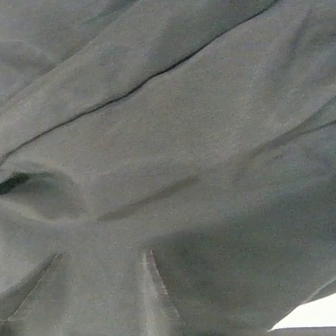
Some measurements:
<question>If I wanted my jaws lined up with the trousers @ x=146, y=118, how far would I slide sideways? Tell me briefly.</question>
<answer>From here, 17mm to the right.</answer>
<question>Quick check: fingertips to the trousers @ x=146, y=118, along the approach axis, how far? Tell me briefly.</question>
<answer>50mm ahead.</answer>
